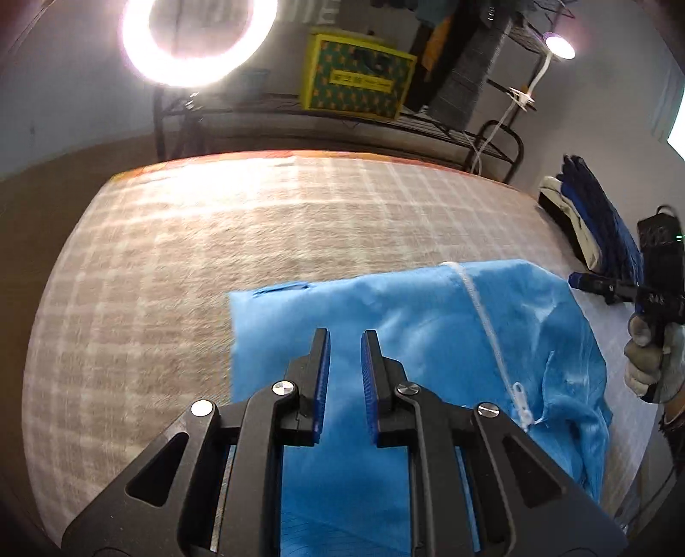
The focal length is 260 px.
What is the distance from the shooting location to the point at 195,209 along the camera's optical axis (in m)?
0.248

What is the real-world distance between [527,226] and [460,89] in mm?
543

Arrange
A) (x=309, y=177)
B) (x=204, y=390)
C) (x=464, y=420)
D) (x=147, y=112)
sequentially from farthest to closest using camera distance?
(x=147, y=112), (x=309, y=177), (x=204, y=390), (x=464, y=420)

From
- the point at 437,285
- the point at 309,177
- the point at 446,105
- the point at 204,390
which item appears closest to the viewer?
the point at 204,390

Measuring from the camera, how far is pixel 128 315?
0.531ft

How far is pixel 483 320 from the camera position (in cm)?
17.3

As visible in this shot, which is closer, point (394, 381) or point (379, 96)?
point (394, 381)

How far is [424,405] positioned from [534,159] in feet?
5.736

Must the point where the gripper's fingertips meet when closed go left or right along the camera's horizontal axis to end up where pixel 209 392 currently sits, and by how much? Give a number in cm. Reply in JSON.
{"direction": "left", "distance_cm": 8.8}

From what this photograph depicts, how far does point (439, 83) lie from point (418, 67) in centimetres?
11.1

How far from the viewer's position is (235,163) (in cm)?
31.5

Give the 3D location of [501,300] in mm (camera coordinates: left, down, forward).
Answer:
(-132, 24, 191)

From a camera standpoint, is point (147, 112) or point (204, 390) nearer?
point (204, 390)

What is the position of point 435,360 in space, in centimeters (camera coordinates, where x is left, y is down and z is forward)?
(-5.7, 5.5, 15.1)

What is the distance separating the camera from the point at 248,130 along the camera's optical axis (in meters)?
0.992

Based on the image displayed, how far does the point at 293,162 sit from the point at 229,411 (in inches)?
12.92

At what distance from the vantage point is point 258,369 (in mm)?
137

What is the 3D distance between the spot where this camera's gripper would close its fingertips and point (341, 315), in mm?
33

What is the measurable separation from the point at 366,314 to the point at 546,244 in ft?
1.307

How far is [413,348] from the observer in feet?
0.509

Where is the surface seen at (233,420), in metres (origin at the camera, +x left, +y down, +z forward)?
(0.033, 0.045, 0.065)

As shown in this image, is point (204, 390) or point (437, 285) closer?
point (204, 390)

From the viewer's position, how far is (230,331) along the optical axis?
0.573 feet

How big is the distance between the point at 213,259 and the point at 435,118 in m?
0.822

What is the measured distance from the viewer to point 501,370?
154mm

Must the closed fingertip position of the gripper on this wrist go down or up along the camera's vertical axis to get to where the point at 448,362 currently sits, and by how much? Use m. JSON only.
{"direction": "down", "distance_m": 0.023}

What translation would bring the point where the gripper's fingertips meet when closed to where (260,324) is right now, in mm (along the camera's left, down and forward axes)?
(51, -2, 22)
